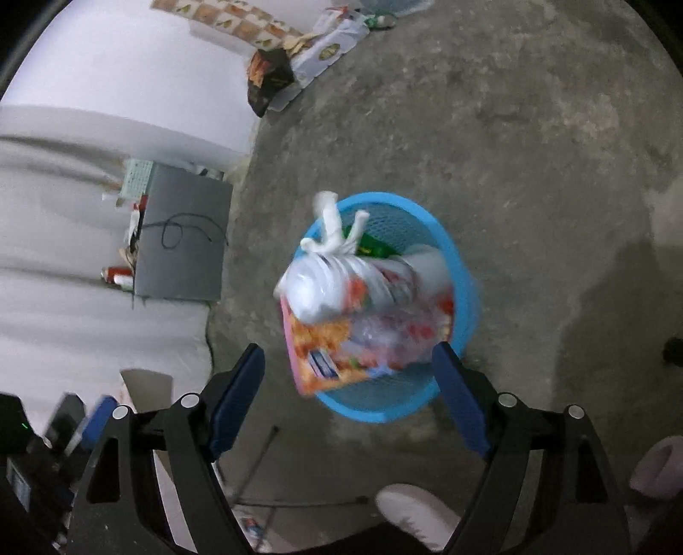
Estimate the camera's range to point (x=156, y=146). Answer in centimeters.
84.0 cm
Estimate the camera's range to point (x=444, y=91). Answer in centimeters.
48.0 cm
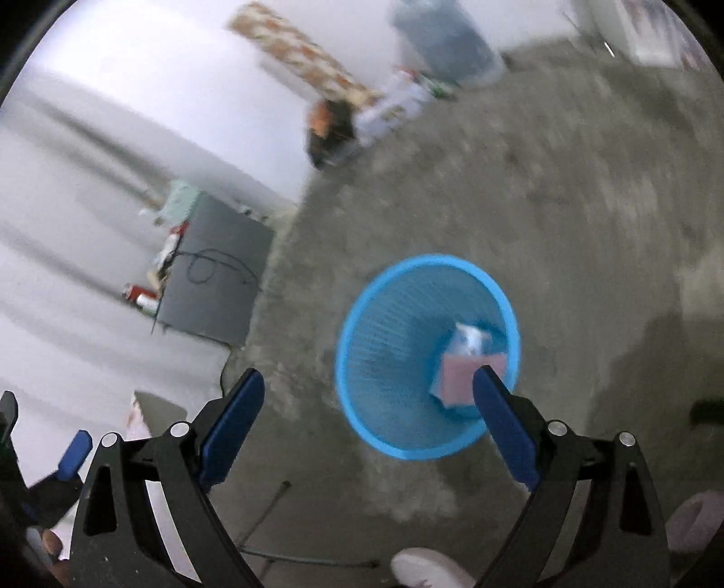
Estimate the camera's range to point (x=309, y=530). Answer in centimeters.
56.5 cm
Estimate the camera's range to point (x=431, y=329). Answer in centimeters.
48.1 cm
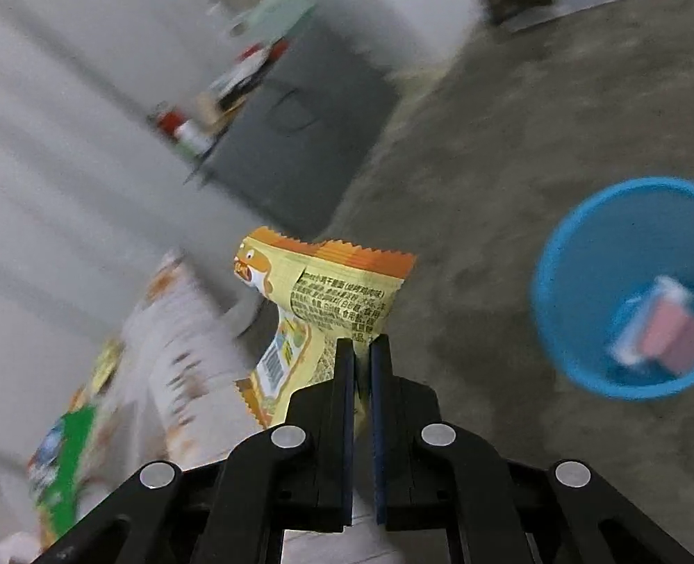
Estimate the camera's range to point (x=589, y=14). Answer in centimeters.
83.7 cm
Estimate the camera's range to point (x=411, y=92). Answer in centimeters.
125.0 cm
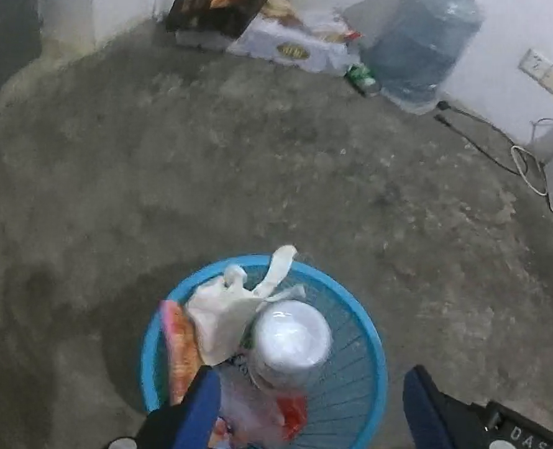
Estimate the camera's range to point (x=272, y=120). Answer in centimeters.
90.2 cm
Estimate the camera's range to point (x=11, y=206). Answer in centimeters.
62.7 cm
